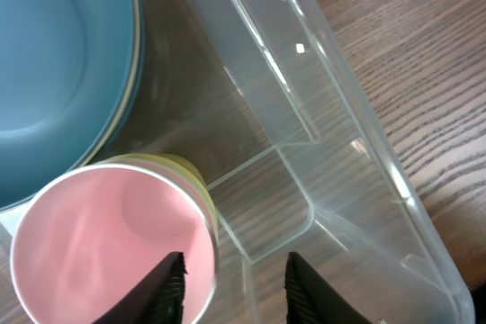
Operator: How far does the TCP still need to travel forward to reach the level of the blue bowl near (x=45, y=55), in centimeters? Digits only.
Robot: 13.0
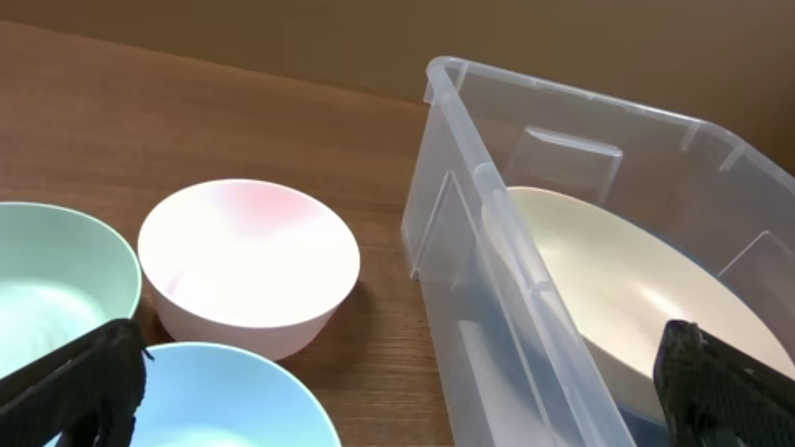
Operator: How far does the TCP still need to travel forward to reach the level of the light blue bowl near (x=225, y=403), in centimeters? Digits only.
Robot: 9.5
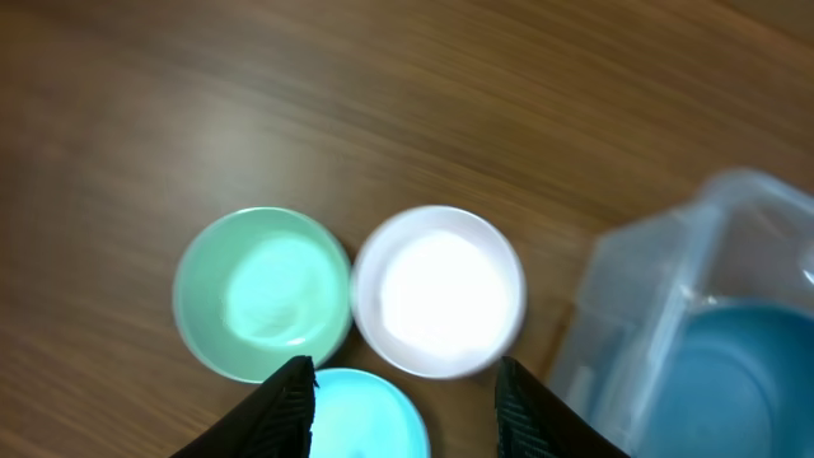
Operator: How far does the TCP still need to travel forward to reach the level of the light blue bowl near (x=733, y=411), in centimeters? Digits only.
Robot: 15.3
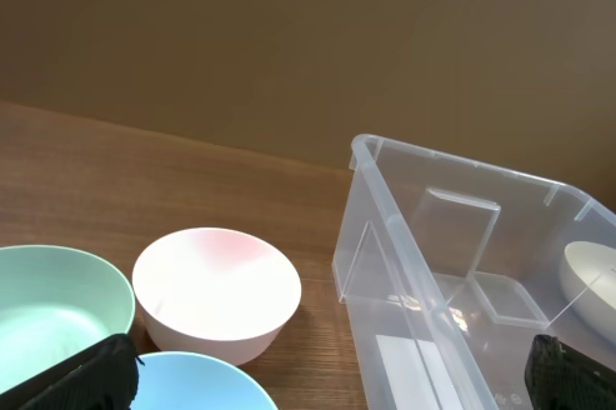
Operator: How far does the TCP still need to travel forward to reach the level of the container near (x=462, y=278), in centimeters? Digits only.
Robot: 32.3
